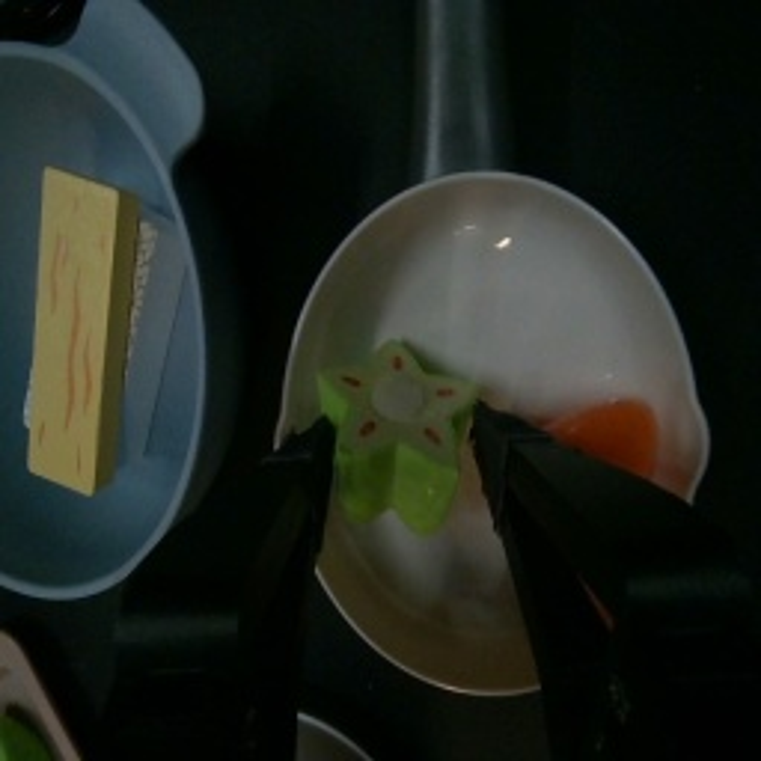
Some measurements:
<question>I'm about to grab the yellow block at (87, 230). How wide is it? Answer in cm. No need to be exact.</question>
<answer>About 3cm.</answer>
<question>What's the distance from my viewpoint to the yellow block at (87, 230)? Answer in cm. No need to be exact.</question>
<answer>About 14cm.</answer>
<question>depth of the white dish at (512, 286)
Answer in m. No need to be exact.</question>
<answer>About 0.15m.</answer>
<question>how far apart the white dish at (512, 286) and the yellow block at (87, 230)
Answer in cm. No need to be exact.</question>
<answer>About 13cm.</answer>
